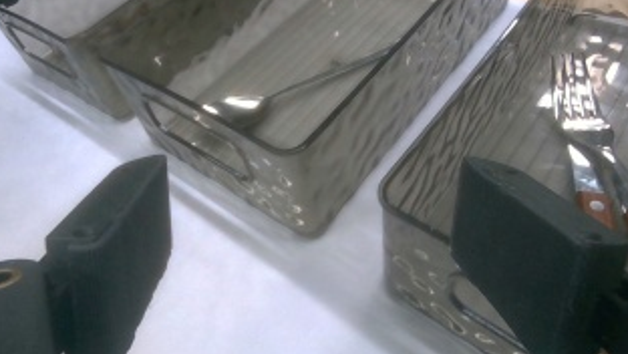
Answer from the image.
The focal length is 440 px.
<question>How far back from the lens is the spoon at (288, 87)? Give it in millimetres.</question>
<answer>315</answer>
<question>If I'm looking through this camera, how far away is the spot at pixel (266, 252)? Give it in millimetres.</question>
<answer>241</answer>
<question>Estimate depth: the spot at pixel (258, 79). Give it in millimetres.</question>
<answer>327</answer>
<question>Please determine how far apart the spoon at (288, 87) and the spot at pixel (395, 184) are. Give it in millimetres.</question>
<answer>165</answer>
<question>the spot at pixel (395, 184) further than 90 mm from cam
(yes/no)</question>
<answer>yes</answer>
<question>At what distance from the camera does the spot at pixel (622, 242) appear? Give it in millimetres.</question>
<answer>69</answer>
